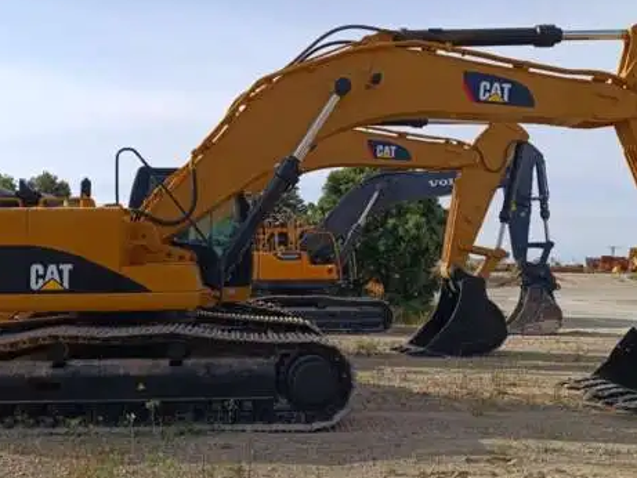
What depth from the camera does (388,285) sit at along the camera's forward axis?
2921cm

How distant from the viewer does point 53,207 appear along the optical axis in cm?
967

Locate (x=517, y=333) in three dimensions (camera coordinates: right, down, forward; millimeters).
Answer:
(4084, 1942, 21320)

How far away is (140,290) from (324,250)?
43.5 feet

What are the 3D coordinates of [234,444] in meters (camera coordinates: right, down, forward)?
(-0.70, 1.71, 8.60)

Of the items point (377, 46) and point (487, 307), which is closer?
point (377, 46)

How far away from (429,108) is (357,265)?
1770 cm

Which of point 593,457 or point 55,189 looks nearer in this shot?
point 593,457

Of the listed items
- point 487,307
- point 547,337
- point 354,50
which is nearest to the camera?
point 354,50

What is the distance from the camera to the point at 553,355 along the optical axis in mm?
17121

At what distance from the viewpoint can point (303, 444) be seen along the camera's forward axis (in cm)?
863

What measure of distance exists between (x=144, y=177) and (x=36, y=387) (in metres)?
2.98

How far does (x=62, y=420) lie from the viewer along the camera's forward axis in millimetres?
9179

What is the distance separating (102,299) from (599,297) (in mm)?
39051

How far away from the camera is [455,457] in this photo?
26.2ft

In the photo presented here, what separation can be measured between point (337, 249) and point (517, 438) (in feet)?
45.8

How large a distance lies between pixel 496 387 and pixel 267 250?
11.3m

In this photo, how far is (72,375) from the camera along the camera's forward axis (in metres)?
9.18

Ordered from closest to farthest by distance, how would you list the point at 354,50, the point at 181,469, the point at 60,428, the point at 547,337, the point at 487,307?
the point at 181,469 < the point at 60,428 < the point at 354,50 < the point at 487,307 < the point at 547,337

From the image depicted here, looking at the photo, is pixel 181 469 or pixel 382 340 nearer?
pixel 181 469

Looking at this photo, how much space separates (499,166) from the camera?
62.3 ft

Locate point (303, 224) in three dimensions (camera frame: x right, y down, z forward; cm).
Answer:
(-38, -36, 2541)

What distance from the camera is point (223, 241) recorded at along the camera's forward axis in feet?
34.2
